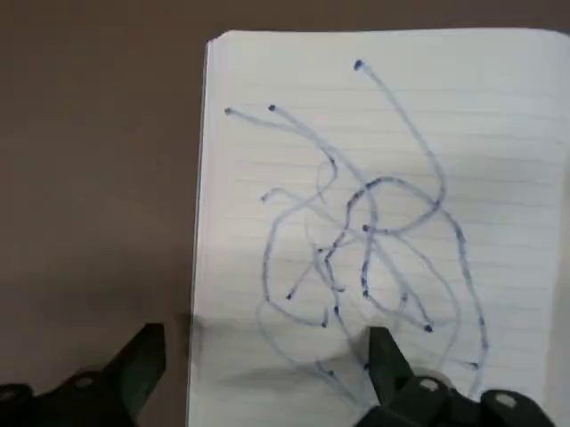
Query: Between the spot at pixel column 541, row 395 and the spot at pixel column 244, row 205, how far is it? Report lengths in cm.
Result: Roughly 14.0 cm in a straight line.
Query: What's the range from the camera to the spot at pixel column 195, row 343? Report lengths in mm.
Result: About 156 mm from the camera.
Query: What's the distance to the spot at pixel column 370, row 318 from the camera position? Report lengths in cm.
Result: That's 14.1 cm.
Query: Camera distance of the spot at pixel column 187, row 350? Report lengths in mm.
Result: 157 mm.
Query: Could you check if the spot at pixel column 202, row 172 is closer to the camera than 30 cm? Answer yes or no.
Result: yes
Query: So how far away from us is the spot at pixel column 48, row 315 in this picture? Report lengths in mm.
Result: The spot at pixel column 48, row 315 sits about 167 mm away.
